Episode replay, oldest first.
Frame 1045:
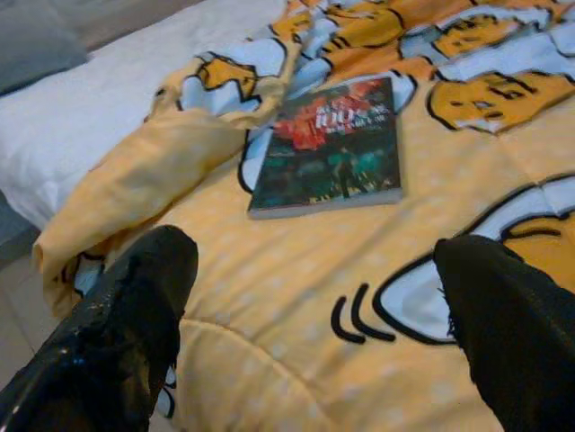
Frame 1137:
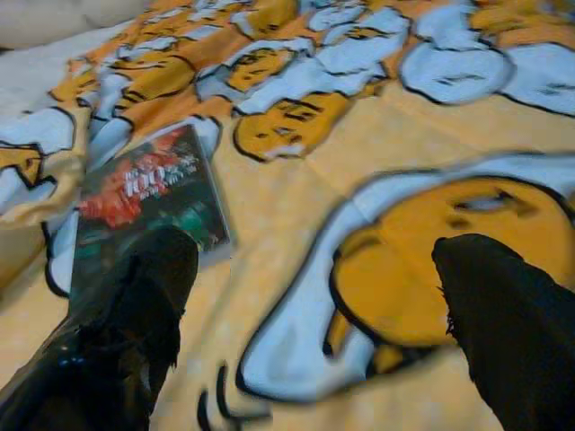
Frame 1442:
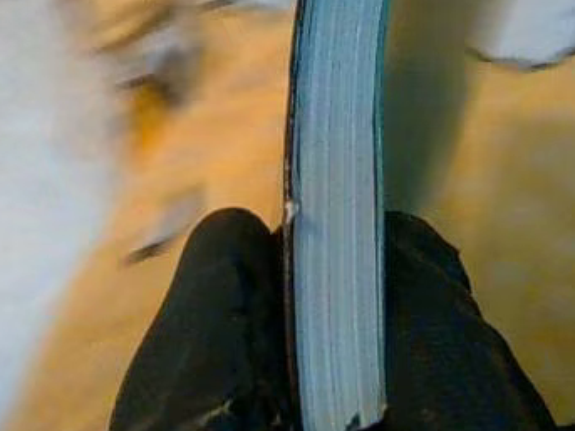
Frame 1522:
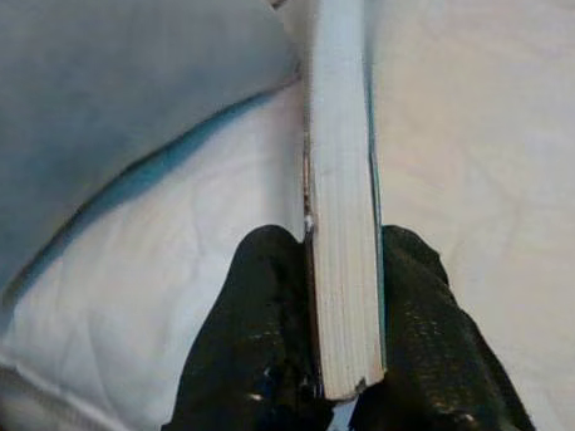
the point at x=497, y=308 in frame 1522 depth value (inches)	11
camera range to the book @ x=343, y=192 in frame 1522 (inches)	3
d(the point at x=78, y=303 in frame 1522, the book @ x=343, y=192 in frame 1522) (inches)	13
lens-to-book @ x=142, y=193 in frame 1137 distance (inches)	14
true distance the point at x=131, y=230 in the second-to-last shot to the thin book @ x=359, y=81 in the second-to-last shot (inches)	9
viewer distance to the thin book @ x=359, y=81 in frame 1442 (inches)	3
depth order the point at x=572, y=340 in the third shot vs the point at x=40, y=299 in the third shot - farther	point at x=40, y=299 in the third shot
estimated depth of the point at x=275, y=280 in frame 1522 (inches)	3
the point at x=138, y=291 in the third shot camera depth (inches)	11
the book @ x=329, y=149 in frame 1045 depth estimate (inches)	15
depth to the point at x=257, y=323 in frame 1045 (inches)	11
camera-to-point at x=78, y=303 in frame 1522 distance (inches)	14
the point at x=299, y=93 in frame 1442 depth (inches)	3
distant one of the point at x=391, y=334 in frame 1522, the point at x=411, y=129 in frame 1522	point at x=411, y=129 in frame 1522
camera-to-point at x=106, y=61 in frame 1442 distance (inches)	14
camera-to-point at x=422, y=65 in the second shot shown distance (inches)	15
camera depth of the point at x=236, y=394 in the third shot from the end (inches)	8
